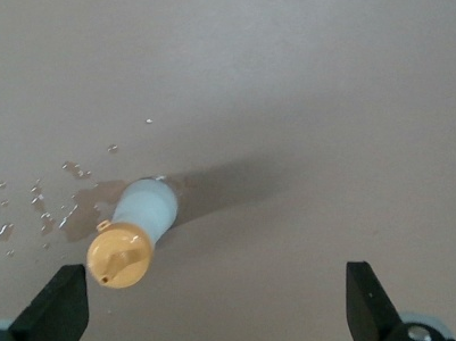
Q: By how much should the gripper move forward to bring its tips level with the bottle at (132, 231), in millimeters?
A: 211
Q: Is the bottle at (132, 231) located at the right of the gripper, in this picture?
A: no
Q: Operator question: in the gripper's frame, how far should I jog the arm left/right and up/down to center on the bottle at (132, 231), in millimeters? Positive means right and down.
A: [-87, 71]
